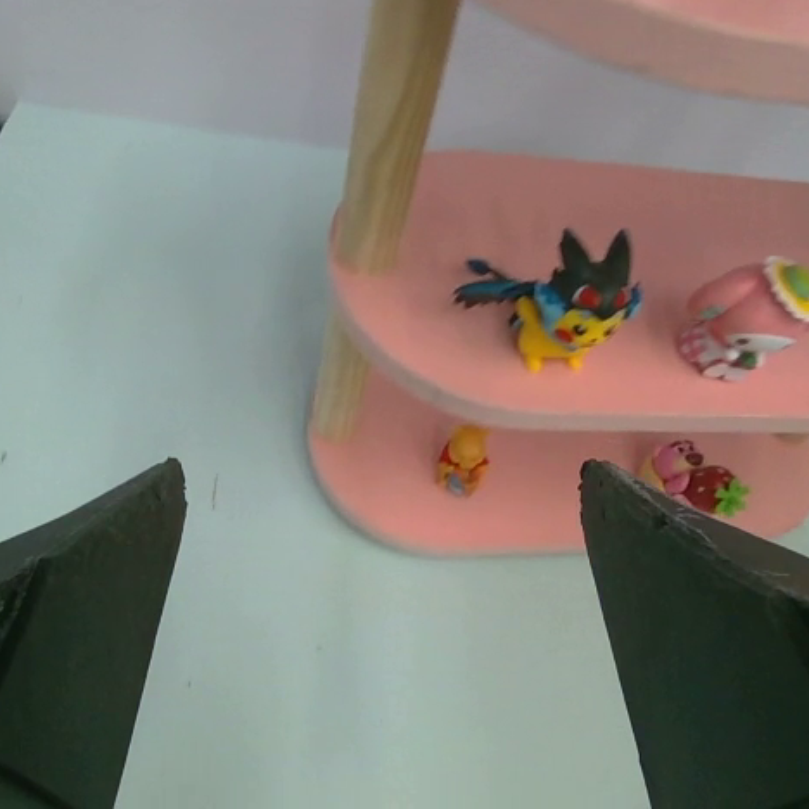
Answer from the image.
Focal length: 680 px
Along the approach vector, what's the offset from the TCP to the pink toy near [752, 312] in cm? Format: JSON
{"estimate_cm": 12.5}
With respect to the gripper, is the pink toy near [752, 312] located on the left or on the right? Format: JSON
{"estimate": "right"}
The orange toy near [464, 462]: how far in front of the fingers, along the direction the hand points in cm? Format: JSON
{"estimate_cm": 15.6}
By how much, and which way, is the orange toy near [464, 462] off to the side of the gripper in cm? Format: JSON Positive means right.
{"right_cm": 5.0}
